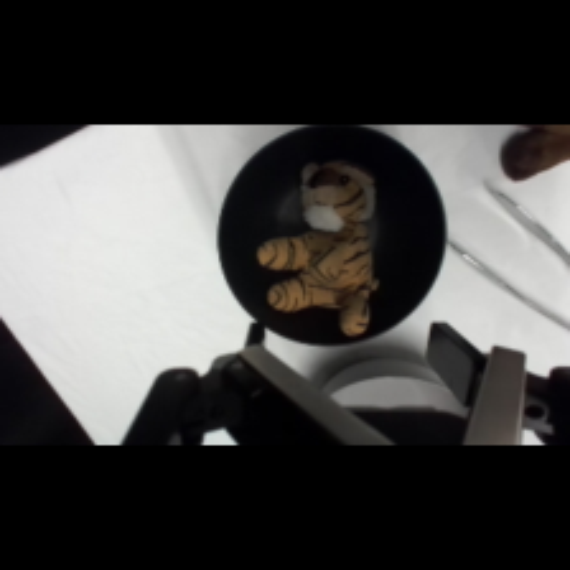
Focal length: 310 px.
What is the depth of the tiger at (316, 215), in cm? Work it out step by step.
Actual span ≈ 12.1 cm
Edges: (315, 167), (319, 306)
Apparent span = √((319 − 315)² + (306 − 167)²) = 139 px
Depth = focal length × actual span ÷ apparent span = 310 × 12.1 ÷ 139 = 27.0 cm
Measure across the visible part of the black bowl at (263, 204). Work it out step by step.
Actual span ≈ 17.3 cm
Edges: (220, 236), (444, 236)
Apparent span = 444 − 220 = 224 px
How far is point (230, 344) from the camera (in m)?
0.362
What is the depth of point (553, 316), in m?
0.300
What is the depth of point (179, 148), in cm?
28.5
